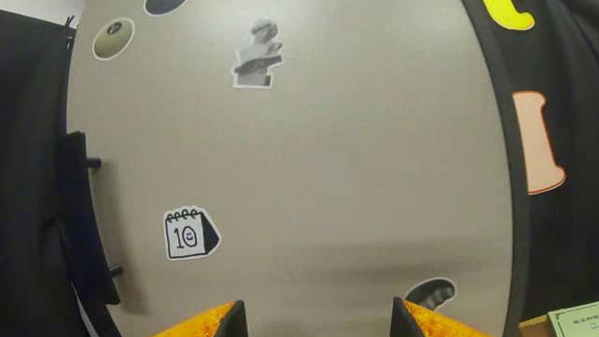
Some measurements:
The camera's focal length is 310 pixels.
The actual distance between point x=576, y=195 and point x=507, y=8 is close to 26 inches.
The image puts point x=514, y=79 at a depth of 25 inches.
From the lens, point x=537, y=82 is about 24 inches away.
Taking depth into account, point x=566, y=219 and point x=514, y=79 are 18 inches apart.
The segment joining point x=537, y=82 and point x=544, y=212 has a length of 16 inches.
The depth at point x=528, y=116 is 24 inches.
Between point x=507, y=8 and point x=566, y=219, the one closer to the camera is point x=566, y=219.
